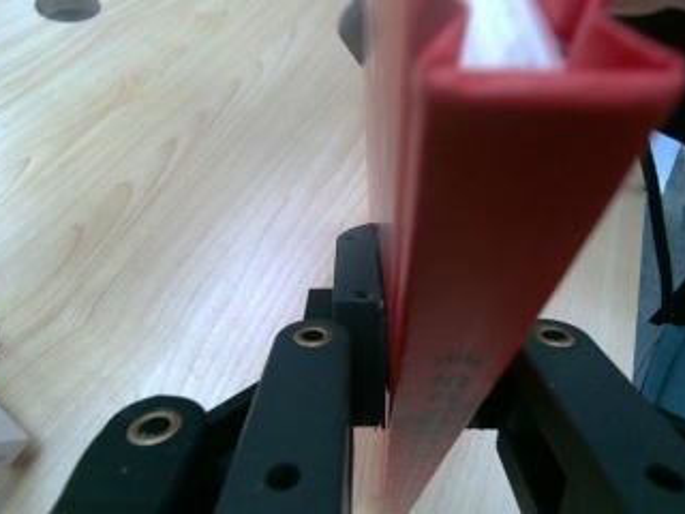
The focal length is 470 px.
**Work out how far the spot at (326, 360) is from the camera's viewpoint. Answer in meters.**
0.069m.

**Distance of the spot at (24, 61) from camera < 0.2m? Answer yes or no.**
No.

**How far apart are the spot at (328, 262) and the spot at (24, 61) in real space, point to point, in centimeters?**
28.1cm.

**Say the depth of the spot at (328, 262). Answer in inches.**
11.9in.

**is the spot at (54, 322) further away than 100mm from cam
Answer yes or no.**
Yes.

